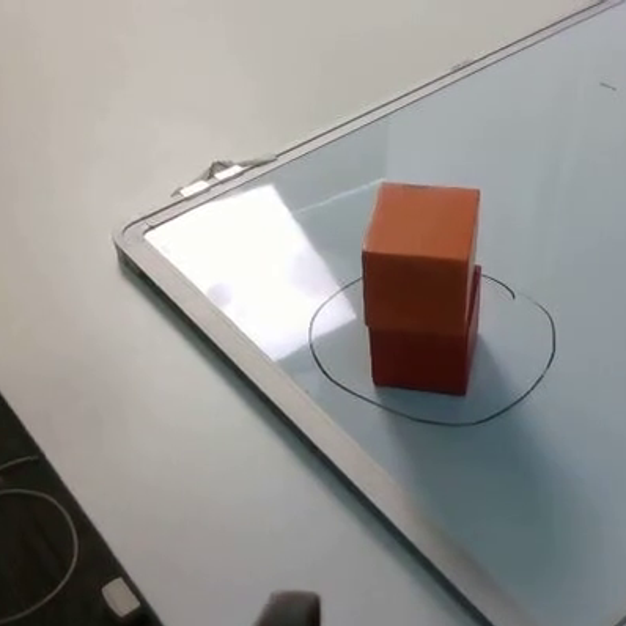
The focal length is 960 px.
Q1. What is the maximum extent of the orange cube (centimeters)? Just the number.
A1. 6.9

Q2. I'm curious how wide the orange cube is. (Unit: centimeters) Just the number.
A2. 4.9

